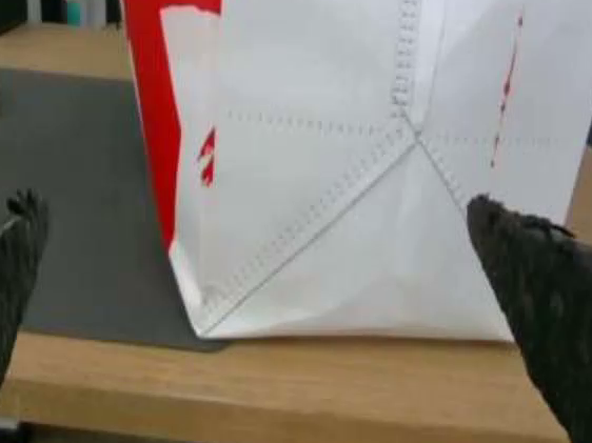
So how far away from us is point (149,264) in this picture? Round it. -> It's about 33 cm away.
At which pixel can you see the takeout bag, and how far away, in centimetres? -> (389,107), 26 cm
